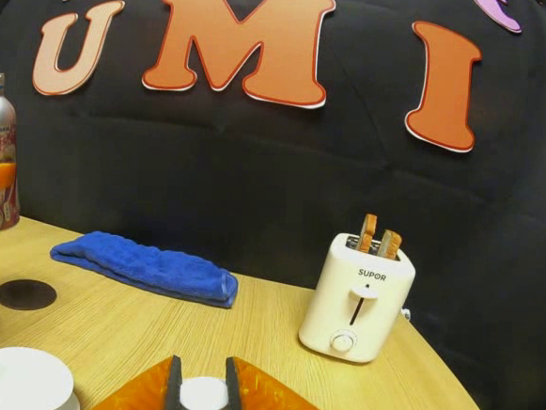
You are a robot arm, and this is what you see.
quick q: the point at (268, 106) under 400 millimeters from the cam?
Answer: No
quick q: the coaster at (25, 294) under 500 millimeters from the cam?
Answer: Yes
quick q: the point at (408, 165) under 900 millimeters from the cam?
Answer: Yes
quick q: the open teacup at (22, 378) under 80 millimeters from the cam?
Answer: No
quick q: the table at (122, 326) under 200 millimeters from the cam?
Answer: No
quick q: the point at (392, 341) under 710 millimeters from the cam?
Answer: Yes
